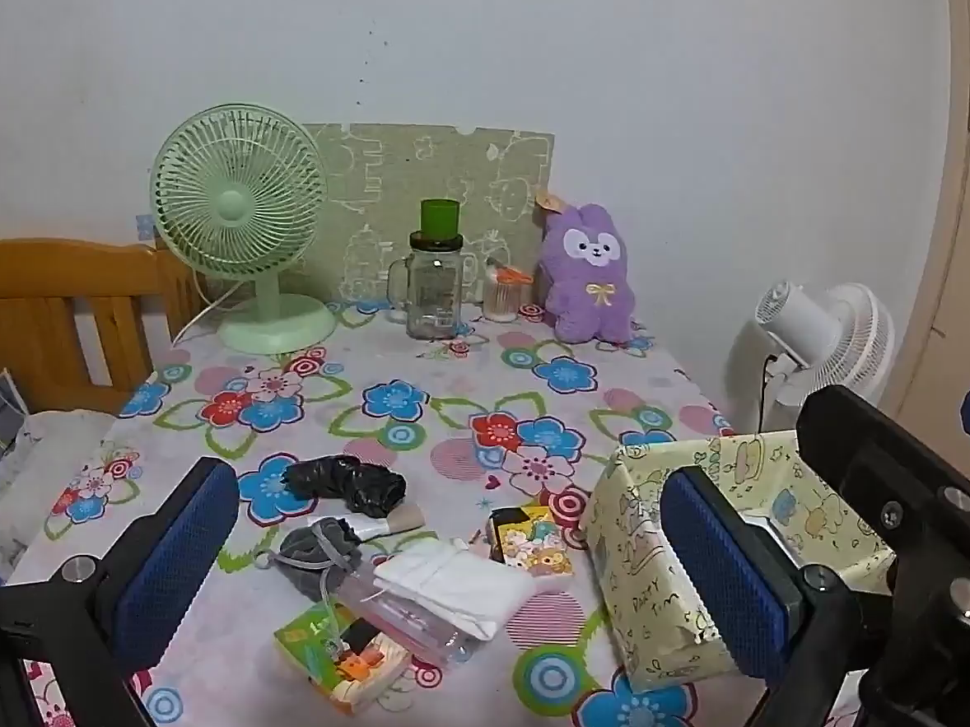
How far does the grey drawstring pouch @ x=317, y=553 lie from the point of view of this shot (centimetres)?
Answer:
31.7cm
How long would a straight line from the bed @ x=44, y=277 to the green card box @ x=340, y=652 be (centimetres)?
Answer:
84.7cm
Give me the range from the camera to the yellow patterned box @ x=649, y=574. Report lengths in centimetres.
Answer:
24.6cm
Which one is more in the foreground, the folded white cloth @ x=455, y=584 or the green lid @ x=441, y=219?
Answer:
The folded white cloth
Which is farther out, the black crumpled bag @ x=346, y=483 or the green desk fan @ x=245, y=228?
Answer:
The green desk fan
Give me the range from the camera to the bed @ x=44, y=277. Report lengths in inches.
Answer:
27.6in
